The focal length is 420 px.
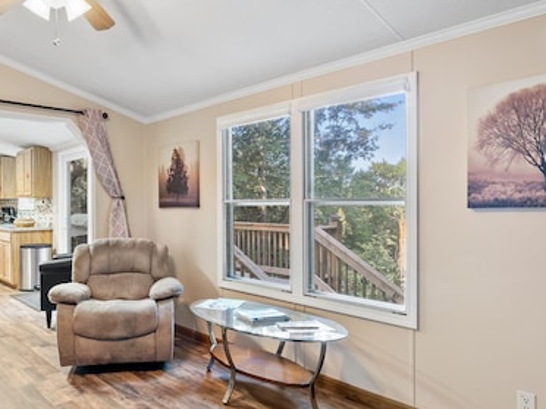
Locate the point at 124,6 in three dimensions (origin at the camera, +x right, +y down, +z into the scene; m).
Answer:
(-1.01, -1.33, 2.67)

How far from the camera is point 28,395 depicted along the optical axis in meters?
2.65

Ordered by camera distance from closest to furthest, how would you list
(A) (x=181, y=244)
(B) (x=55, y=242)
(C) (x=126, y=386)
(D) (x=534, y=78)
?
(D) (x=534, y=78), (C) (x=126, y=386), (A) (x=181, y=244), (B) (x=55, y=242)

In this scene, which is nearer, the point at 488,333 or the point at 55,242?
the point at 488,333

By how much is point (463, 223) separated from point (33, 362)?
3.37 meters

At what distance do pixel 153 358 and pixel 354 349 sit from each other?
5.00 feet

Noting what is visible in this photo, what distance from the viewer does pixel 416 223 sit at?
279 cm

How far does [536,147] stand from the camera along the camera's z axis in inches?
94.0

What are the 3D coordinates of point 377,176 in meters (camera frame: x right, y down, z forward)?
(0.69, -0.19, 3.04)

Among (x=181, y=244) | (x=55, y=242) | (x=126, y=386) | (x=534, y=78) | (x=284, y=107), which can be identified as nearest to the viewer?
(x=534, y=78)

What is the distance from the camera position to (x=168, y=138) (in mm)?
4476

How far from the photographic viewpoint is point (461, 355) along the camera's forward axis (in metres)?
2.62

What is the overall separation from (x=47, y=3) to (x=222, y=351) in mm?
2702

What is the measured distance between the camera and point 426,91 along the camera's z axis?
2.77 metres

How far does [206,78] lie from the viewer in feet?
11.8

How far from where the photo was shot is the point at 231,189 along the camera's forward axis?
3.99 m

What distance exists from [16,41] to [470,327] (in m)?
3.92

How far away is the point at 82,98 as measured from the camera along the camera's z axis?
414cm

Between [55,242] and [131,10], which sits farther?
[55,242]

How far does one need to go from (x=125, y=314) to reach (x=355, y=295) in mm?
1746

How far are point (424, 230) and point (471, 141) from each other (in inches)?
22.7

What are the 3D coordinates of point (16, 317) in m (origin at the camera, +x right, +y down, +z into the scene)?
(-3.04, 1.35, 4.46)

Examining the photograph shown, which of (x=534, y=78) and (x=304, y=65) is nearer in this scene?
(x=534, y=78)
